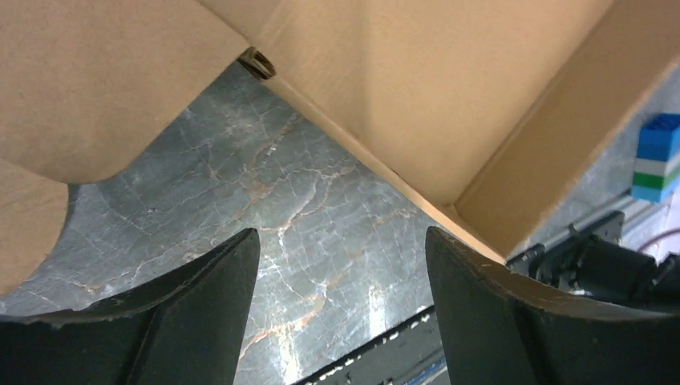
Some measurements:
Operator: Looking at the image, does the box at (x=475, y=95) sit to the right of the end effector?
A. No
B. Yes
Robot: B
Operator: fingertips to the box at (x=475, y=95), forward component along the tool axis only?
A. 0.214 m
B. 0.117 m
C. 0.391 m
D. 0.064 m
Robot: B
